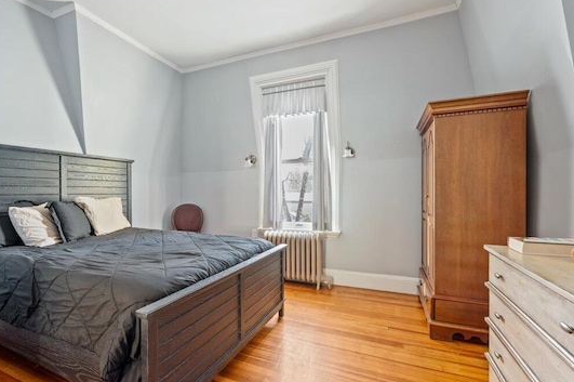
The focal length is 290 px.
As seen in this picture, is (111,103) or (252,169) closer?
(111,103)

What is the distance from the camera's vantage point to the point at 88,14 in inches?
116

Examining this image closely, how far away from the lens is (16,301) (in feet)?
5.36

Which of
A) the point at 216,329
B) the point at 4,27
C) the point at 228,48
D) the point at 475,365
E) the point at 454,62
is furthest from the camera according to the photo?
the point at 228,48

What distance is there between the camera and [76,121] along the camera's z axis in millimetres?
3030

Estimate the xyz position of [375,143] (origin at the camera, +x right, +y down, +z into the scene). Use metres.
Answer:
(1.04, -0.56, 3.54)

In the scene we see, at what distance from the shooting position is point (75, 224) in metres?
2.52

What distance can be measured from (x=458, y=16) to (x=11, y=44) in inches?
174

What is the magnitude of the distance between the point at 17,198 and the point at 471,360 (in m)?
3.96

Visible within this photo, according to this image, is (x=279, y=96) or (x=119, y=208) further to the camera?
(x=279, y=96)

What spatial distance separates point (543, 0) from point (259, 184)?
3117 mm

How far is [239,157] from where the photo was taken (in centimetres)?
422

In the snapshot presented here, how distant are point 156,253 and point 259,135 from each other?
8.20 feet

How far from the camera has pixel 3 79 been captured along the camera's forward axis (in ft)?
7.96

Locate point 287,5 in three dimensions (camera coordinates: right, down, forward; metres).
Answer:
(-0.02, -1.91, 3.02)

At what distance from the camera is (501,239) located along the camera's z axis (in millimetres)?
2295

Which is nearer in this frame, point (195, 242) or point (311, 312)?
point (195, 242)

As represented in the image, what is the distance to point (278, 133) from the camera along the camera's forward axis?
13.2ft

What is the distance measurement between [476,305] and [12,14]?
4759mm

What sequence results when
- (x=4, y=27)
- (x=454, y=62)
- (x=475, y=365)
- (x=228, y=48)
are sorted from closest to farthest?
(x=475, y=365) < (x=4, y=27) < (x=454, y=62) < (x=228, y=48)

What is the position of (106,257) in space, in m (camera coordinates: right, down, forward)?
(-1.23, 0.45, 1.83)

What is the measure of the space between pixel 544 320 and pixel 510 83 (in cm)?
207

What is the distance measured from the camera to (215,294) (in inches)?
65.9
